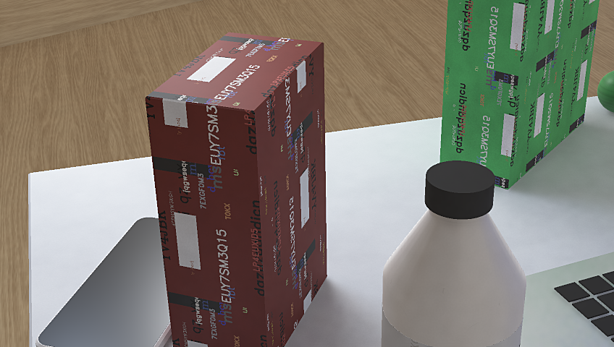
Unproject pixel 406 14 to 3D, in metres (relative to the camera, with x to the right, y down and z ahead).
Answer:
(0.351, -0.563, 3.304)

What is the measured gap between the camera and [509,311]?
0.413 metres

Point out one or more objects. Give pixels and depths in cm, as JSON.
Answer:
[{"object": "box", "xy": [241, 189], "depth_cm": 50.2}]

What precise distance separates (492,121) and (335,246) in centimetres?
16.3

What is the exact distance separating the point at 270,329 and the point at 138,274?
0.131 metres

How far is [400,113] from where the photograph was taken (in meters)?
2.565

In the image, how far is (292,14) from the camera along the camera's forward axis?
10.930ft

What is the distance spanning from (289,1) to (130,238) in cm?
285.9

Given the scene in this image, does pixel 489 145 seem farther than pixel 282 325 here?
Yes

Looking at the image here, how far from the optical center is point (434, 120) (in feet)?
2.835

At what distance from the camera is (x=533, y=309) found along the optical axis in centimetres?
58.8

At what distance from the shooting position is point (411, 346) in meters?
0.422

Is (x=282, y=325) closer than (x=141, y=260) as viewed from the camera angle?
Yes

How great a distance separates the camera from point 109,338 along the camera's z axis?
57.7 cm

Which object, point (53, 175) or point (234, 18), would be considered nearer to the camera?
point (53, 175)

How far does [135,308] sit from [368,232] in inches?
7.33

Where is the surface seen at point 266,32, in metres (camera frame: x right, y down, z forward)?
(-0.138, -0.475, 3.164)

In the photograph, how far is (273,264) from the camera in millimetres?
537
